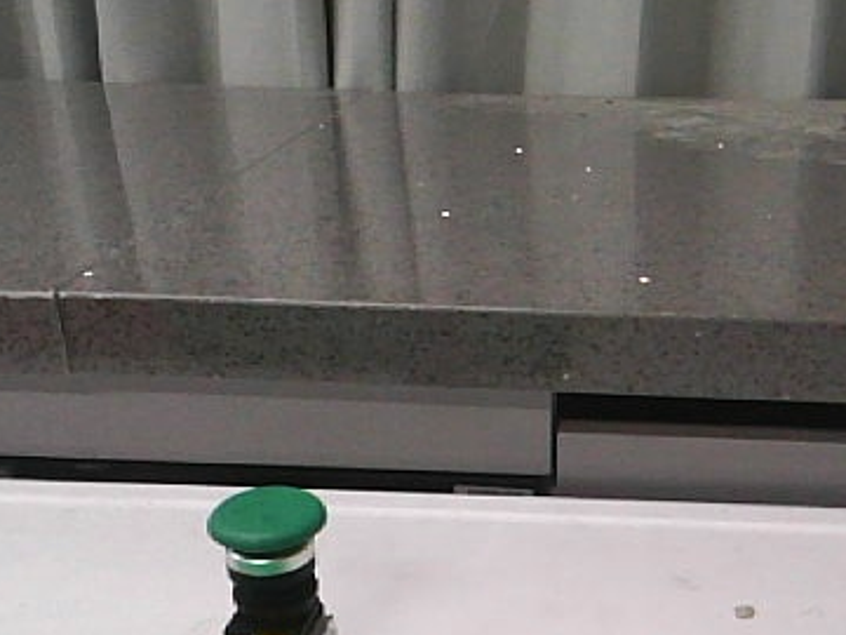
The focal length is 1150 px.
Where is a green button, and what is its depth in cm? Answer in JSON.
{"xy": [264, 520], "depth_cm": 38.1}
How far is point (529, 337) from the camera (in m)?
0.516
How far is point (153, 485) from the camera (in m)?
0.566
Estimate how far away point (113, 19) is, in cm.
98.1
